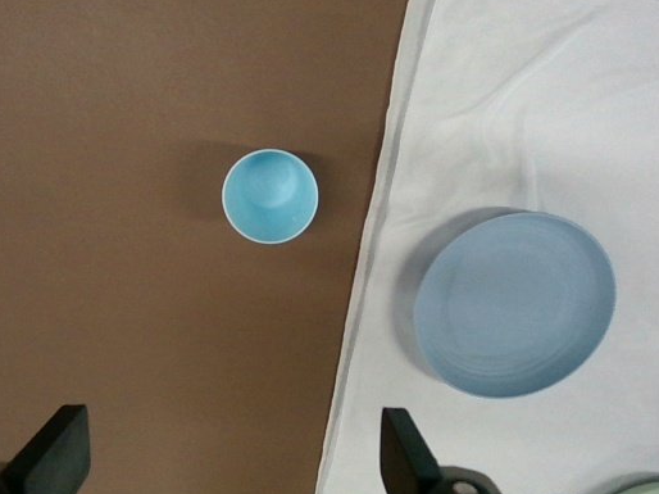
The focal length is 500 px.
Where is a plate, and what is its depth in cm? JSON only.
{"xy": [516, 299], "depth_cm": 49.8}
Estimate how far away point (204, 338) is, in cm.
51.8
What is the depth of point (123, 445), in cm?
55.6
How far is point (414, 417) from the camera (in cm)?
54.4
